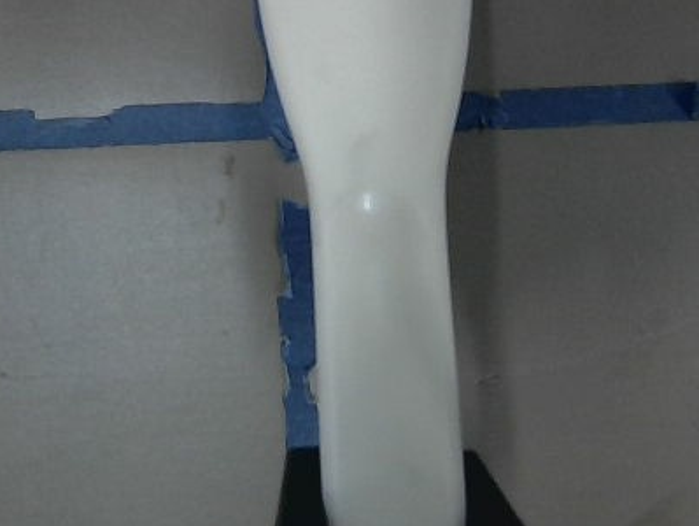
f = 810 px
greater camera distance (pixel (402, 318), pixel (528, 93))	Pixel (528, 93)
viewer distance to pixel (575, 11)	8.0 inches
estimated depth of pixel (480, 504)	5.5 inches
